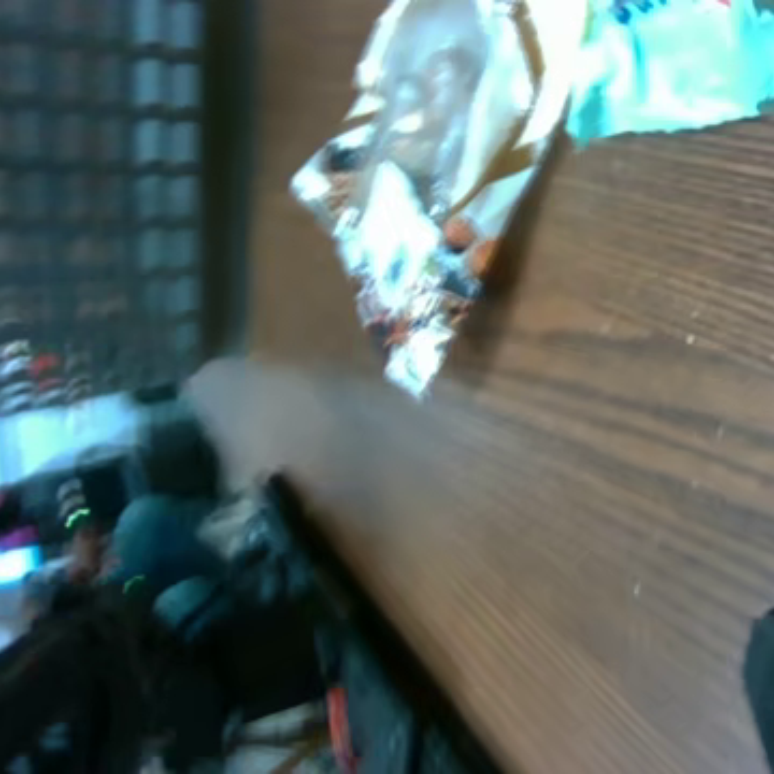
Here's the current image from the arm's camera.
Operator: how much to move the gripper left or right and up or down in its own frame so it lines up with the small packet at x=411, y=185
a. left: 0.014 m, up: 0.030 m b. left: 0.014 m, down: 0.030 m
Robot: a
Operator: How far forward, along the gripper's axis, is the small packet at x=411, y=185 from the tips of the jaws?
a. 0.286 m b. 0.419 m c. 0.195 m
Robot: c
